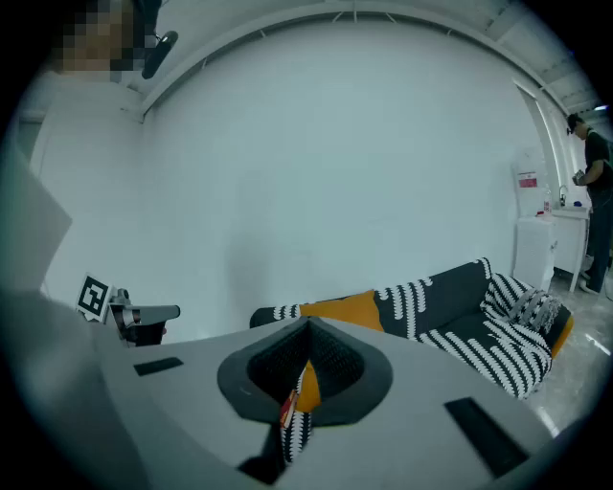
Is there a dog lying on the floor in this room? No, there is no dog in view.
In three-dimensional space, how far apart are point 383,217 and the pillow @ 344,309? No need to be exact. About 49 cm.
How far apart are point 411,198 and point 299,207 in real space, point to point? No need to be exact. About 60 cm.
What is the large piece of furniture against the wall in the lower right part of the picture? A patterned sofa
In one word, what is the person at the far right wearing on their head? Cap
